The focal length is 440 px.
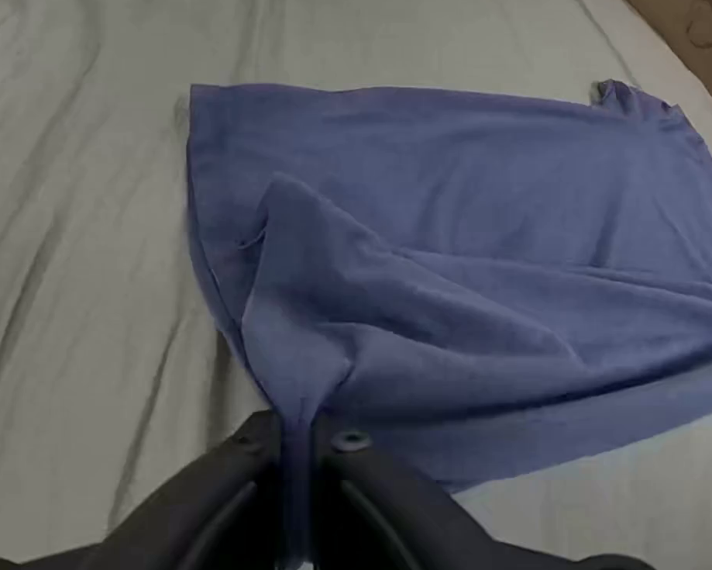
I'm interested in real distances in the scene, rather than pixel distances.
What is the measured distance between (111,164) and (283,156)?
10.6cm

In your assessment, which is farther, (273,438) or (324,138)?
(324,138)

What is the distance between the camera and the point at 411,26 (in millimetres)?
381

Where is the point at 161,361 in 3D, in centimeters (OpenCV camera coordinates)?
(-9.0, 3.8, 19.2)

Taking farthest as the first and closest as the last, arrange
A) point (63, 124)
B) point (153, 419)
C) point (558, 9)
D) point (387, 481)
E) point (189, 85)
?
point (558, 9)
point (189, 85)
point (63, 124)
point (153, 419)
point (387, 481)

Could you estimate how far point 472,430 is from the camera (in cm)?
21.3

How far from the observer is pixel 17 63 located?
9.27 inches

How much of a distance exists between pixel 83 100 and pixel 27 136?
47 mm

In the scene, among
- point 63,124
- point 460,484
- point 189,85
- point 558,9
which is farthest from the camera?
point 558,9

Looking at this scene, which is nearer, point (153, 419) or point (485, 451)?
point (153, 419)

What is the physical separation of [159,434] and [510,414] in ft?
0.57

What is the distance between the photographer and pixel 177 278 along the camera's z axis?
0.21m

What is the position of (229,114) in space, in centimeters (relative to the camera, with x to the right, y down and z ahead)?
(-8.1, -11.1, 26.3)

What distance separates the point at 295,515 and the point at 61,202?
212 millimetres

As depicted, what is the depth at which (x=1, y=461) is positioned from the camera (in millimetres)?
147

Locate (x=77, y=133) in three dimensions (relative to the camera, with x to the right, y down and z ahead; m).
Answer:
(-0.173, -0.092, 0.226)

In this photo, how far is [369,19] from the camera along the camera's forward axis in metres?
0.37

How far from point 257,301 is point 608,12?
866mm

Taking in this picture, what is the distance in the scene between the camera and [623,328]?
0.881 ft

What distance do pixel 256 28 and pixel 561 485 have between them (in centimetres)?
39.6

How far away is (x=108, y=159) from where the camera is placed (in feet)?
0.74

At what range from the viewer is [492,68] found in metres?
0.39

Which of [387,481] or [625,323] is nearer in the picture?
[387,481]
